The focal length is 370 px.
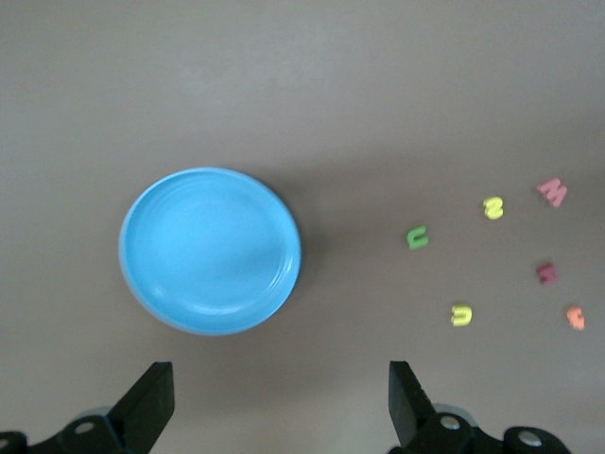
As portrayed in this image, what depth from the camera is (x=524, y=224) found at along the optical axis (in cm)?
45.3

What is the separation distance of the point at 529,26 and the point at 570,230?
0.815ft

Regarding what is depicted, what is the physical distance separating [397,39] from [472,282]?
0.306m

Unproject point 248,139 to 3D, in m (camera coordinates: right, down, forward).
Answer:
(-0.062, -0.100, 0.400)

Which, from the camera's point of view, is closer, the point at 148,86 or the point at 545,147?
the point at 148,86

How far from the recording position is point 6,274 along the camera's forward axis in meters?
0.423

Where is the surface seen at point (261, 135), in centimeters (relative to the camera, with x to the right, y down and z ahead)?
(-4.8, -10.4, 40.0)

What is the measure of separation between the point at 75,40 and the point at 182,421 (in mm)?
475

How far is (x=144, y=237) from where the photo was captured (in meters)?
0.410

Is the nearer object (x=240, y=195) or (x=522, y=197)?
(x=240, y=195)

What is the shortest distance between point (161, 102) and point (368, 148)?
0.748ft

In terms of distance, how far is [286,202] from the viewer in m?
0.423

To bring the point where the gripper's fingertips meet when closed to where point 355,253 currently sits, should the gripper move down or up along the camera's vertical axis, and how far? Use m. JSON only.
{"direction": "up", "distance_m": 0.036}

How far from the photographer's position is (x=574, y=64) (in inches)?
15.86

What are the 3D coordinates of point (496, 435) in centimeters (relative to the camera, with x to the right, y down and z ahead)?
(28.8, 30.8, 54.6)

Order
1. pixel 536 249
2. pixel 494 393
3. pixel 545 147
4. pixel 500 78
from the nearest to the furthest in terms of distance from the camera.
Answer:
pixel 500 78
pixel 545 147
pixel 536 249
pixel 494 393

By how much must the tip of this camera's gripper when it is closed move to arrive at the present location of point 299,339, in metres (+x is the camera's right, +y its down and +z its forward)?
(0.002, 0.078, 0.312)

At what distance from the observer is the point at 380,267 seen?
0.455m

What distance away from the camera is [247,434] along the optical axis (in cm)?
51.4

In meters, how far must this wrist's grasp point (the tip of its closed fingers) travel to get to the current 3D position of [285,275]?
0.266

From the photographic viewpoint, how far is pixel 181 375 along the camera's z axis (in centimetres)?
47.9

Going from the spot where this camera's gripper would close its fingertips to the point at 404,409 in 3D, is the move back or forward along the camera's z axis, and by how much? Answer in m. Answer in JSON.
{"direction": "back", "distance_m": 0.038}

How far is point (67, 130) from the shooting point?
383mm

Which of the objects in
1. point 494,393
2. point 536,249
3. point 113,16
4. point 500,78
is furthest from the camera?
point 494,393

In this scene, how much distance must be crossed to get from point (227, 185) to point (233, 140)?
5.0cm

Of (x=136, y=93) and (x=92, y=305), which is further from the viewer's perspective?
(x=92, y=305)

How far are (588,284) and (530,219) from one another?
0.134m
